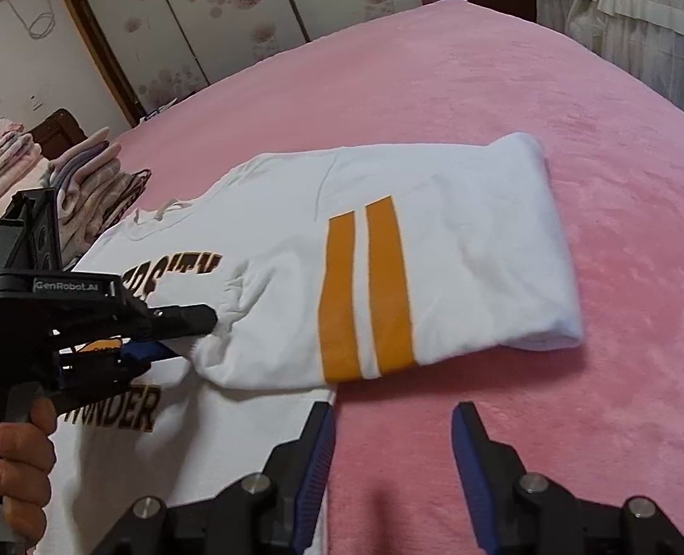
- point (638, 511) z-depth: 50 millimetres
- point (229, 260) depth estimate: 292 millimetres
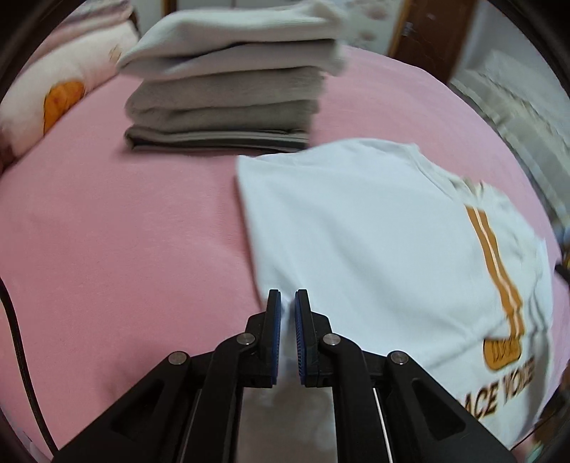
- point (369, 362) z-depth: 66 millimetres
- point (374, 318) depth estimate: 123 millimetres
